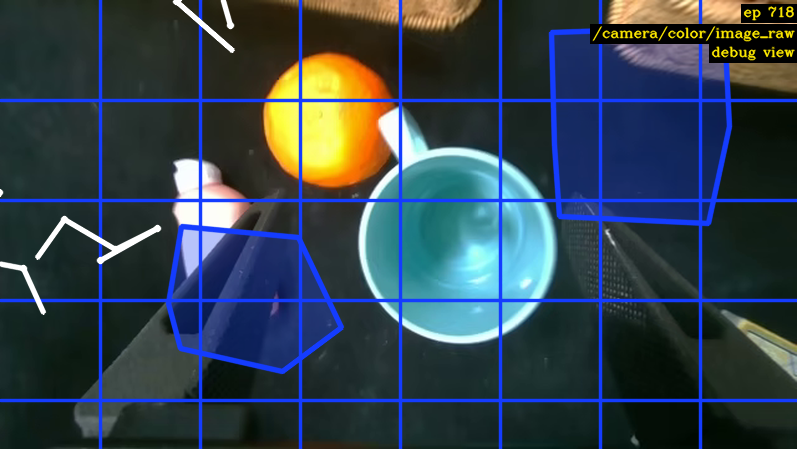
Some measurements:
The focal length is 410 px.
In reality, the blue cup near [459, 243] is 79 millimetres wide.
